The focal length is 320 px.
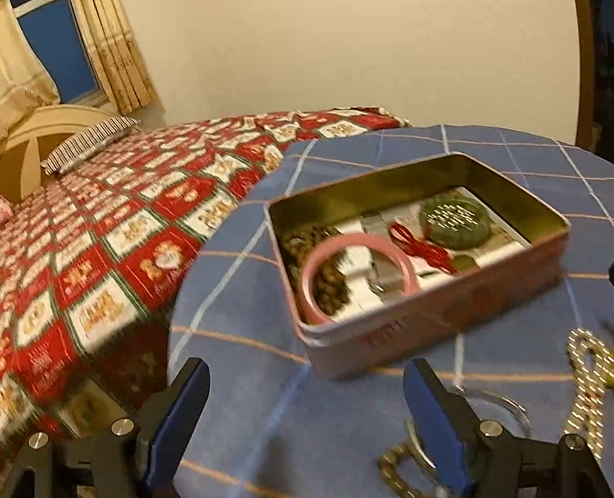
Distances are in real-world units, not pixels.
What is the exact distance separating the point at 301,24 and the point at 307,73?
303 mm

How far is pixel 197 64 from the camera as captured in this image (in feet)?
6.662

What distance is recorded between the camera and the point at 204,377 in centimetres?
10.5

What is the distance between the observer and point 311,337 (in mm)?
156

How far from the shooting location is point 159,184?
51.3 cm

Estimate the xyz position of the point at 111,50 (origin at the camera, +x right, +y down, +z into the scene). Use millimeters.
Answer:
(-1281, -1364, 1524)

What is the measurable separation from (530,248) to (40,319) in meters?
0.501

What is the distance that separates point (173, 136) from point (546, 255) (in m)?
1.085

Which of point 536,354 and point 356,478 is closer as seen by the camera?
point 356,478

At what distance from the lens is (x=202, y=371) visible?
0.342 feet

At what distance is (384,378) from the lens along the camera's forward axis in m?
0.169

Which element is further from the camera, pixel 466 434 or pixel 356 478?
pixel 356 478

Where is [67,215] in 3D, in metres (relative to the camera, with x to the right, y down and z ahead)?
(-0.606, -0.102, 0.642)

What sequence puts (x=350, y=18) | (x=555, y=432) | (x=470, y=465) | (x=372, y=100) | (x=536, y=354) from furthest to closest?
(x=372, y=100) > (x=350, y=18) > (x=536, y=354) > (x=555, y=432) > (x=470, y=465)

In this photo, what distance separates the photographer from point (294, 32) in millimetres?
1454

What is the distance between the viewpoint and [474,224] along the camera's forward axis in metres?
0.233

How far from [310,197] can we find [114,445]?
0.797 feet
